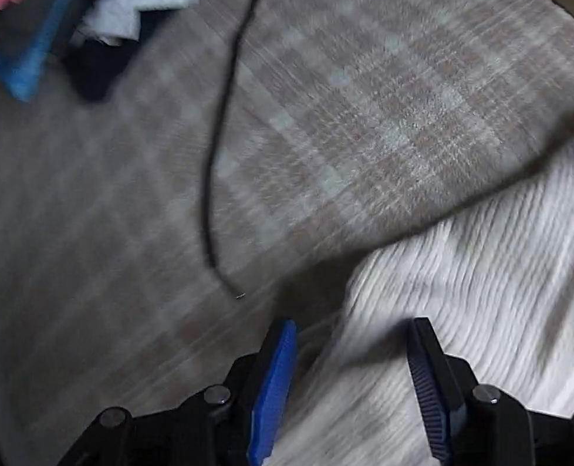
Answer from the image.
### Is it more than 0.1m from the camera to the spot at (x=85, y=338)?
Yes.

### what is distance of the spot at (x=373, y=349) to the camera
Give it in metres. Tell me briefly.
From the lens, the spot at (x=373, y=349) is about 0.135m away.

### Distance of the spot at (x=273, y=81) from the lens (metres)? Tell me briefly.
The z-distance from the camera to the spot at (x=273, y=81) is 0.199m.

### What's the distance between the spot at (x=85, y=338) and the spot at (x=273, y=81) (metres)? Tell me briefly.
As the crow flies, the spot at (x=85, y=338) to the spot at (x=273, y=81) is 0.201m.

